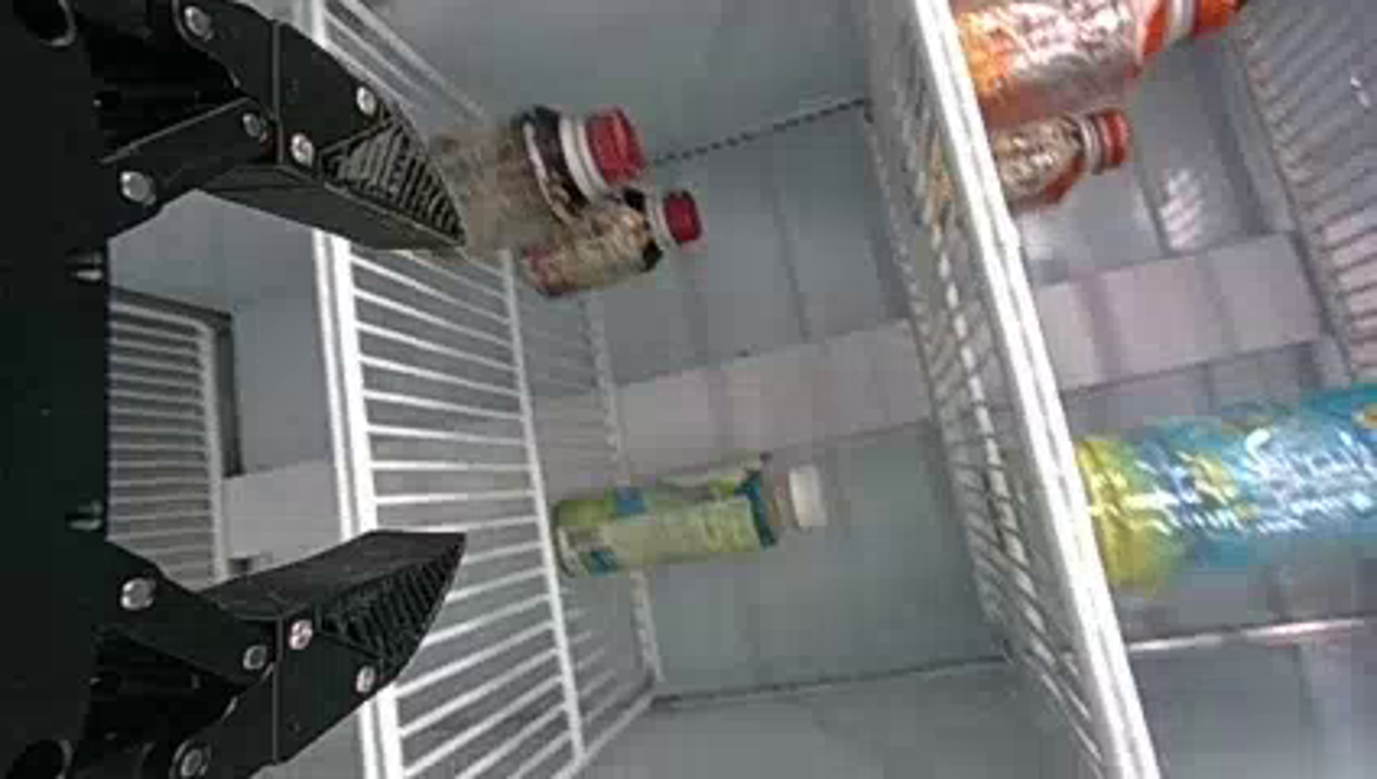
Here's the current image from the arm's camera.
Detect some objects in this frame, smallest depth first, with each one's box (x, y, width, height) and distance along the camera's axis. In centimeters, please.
- orange bottle: [955, 0, 292, 127]; 31.2 cm
- brown bottle: [432, 107, 211, 149]; 36.4 cm

